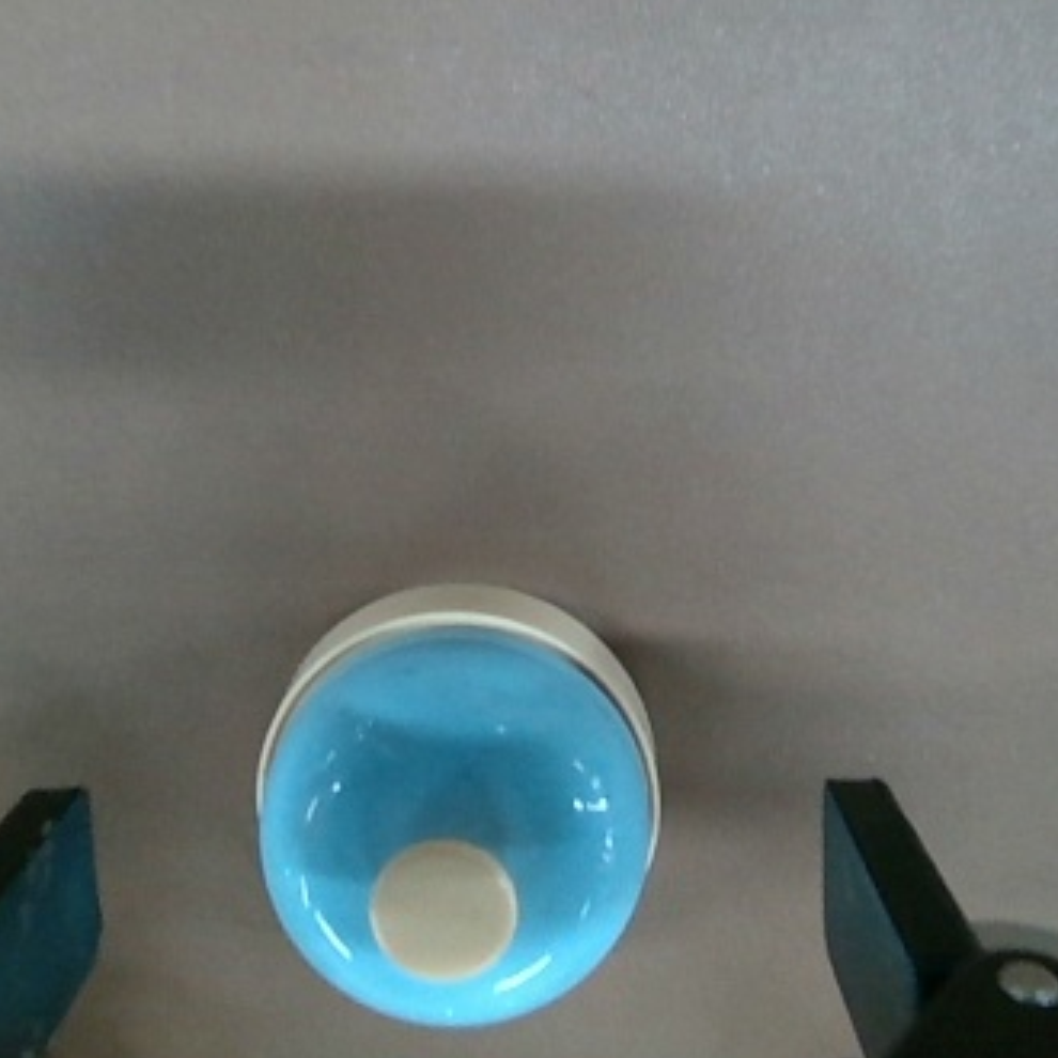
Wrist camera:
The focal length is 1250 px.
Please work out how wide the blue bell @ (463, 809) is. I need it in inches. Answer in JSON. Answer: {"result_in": 2.3}
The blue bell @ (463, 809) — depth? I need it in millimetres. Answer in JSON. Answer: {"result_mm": 170}
